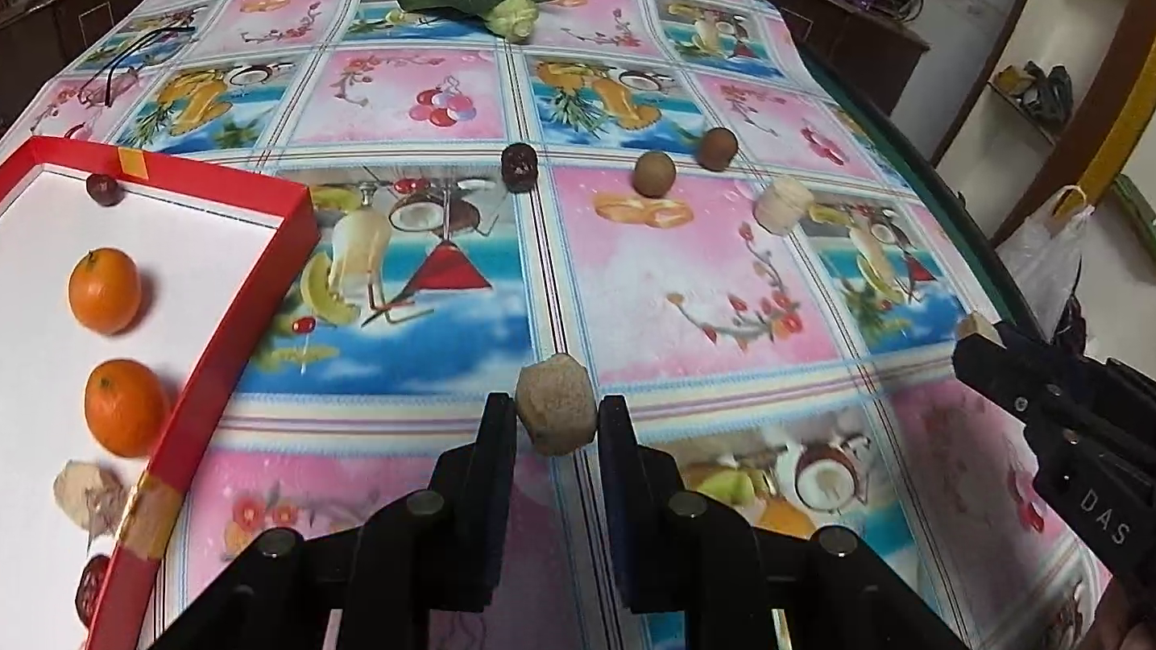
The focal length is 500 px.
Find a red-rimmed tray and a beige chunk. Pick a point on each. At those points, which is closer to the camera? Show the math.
Red-rimmed tray: at (219, 239), depth: about 18.4 cm
Beige chunk: at (554, 391), depth: about 12.0 cm
Comparison: 12.0 < 18.4
Closer to the camera: beige chunk
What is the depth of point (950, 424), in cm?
18.6
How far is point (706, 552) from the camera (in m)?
0.061
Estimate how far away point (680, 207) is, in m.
0.251
